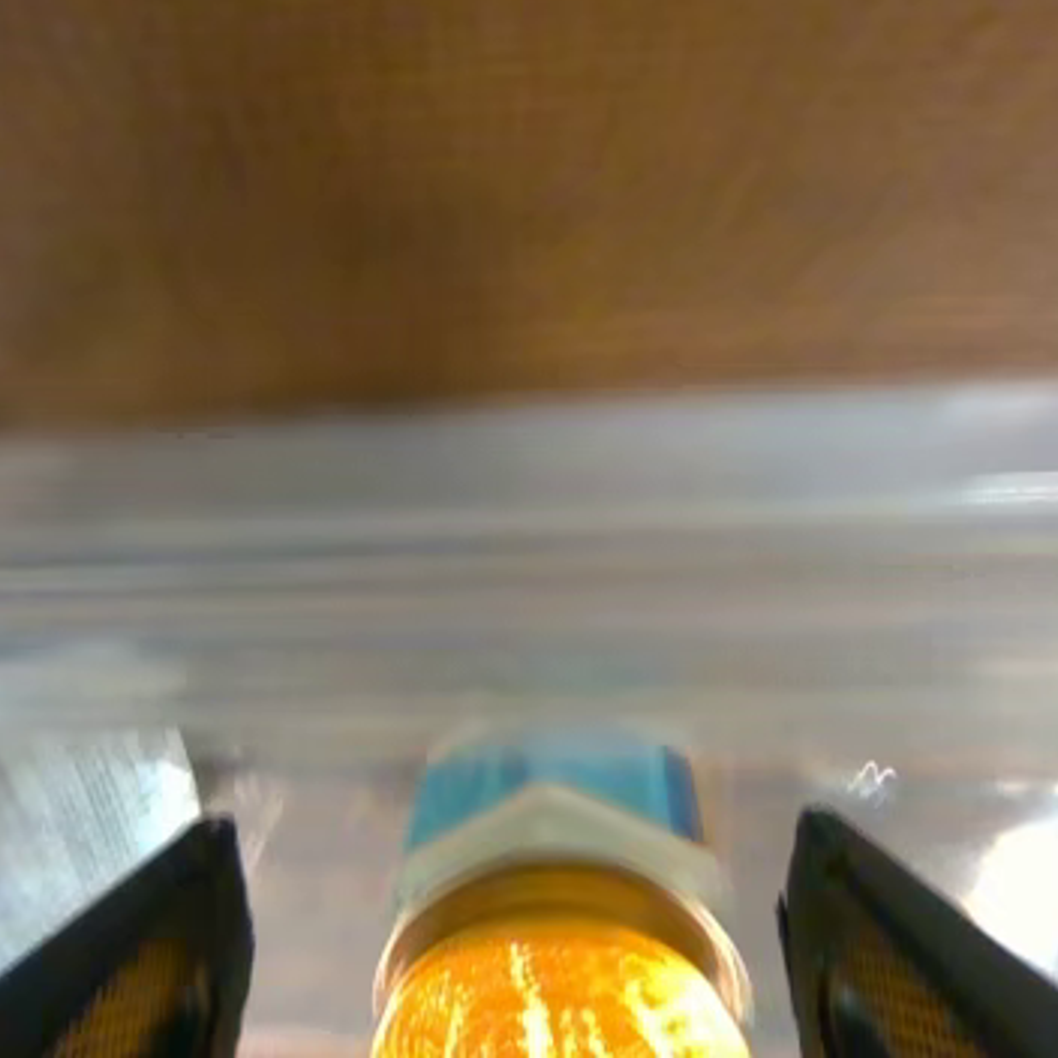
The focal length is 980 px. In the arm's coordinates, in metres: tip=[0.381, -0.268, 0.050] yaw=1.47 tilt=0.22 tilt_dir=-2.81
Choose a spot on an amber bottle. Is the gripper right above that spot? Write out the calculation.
Amber bottle: at (554, 936)
Going straight down, the gripper lands at: (554, 650)
Offset right in the picture ≈ 0.004 m
Offset up in the picture ≈ -0.009 m
Picture right, in the arm's axes = (cos(yaw), sin(yaw)) = (cos(1.47), sin(1.47)) = (0.101, 0.995)
Picture up, in the arm's axes = (-sin(yaw), cos(yaw)) = (-0.995, 0.101)
Move = offset right × picture right + offset up × picture up = 0.004 × (0.101, 0.995) + (-0.009) × (-0.995, 0.101) = (0.009, 0.003) m
New position = tip + move = (0.381, -0.268) + (0.009, 0.003) = (0.390, -0.265) m
Length of the move = √(0.009² + 0.003²) = 0.009 m
Lined up (within 0.02 m)? 0.009 < 0.02, so yes
